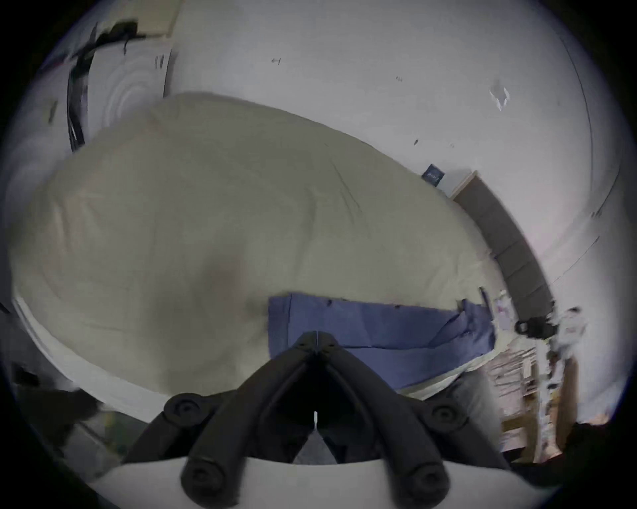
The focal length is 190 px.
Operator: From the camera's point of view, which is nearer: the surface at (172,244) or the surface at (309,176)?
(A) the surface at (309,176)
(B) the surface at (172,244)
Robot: (B)
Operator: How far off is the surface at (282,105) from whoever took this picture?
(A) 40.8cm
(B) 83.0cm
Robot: (B)
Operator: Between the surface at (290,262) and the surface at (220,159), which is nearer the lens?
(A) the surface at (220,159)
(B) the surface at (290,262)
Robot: (B)
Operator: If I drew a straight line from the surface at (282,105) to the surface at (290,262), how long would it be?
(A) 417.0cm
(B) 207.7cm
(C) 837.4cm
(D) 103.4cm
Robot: (D)
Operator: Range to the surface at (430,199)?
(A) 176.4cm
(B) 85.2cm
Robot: (B)
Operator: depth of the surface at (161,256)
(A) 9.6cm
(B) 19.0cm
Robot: (B)
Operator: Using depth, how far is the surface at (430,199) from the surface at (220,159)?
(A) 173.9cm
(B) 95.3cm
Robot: (B)
